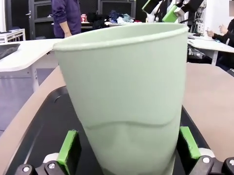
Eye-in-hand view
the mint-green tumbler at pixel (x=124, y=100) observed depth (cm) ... 8.2
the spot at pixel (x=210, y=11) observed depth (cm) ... 362.5
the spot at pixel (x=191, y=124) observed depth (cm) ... 26.6
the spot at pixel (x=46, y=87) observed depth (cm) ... 41.5
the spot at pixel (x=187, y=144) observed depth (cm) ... 11.1
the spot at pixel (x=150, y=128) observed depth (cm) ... 9.2
